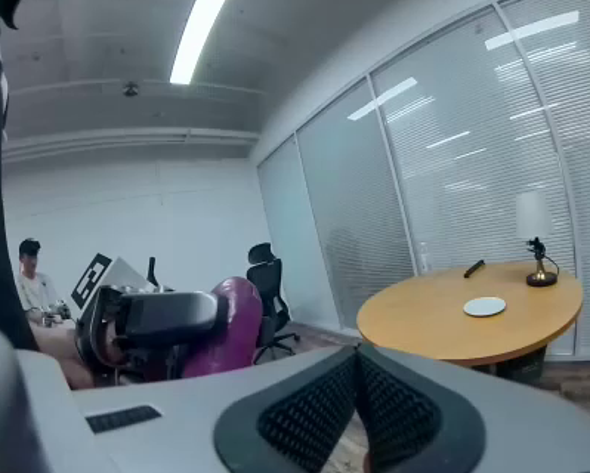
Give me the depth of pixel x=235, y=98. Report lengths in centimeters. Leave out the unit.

316.1

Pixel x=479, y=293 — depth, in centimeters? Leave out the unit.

70.9

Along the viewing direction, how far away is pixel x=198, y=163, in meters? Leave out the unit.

3.104

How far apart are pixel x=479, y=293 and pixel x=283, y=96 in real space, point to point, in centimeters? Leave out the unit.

283.9

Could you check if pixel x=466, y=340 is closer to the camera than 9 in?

no

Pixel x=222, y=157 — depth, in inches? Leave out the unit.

127.5

